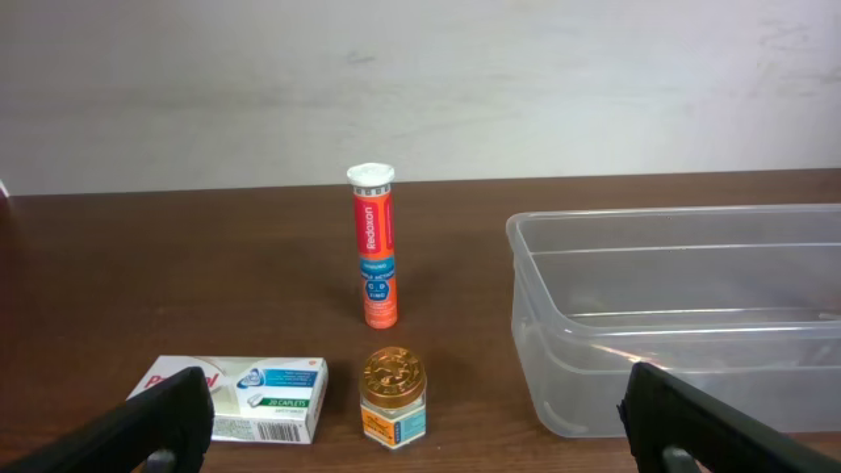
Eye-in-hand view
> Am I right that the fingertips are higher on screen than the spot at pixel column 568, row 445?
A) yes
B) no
A
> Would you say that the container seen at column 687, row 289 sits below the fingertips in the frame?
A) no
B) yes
A
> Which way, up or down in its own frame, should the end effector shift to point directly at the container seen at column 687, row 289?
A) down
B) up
A
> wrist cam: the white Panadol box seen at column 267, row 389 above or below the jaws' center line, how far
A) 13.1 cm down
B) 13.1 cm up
A
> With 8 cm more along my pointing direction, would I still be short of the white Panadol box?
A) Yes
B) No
A
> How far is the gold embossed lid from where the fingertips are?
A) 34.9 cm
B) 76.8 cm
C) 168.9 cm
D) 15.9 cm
D
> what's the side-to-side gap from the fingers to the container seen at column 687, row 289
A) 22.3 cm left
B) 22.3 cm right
B
